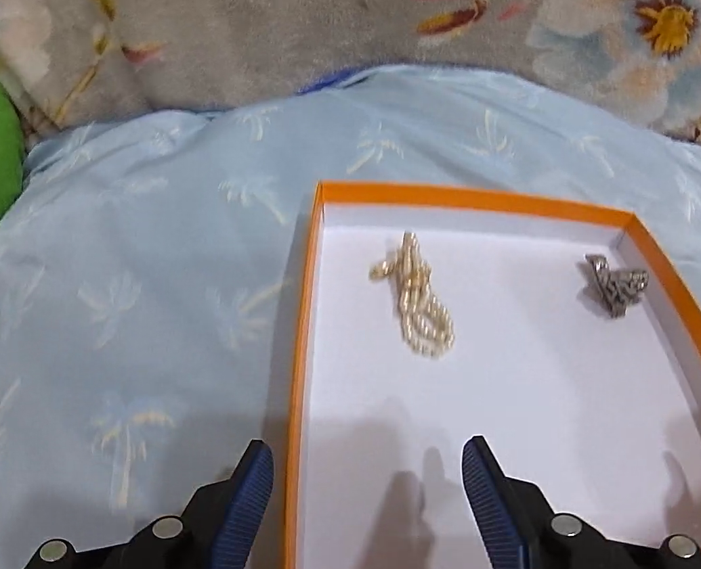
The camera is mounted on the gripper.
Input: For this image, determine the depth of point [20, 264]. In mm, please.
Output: The depth is 214 millimeters.
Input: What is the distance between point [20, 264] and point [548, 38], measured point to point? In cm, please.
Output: Straight line: 43.5 centimeters.
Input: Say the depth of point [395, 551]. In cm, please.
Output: Close to 11.8 centimeters.
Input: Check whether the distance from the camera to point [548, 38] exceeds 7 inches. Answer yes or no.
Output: yes
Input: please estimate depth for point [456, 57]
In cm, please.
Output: I'd estimate 31.1 centimeters.
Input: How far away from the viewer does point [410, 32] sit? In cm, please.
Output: That's 29.6 centimeters.
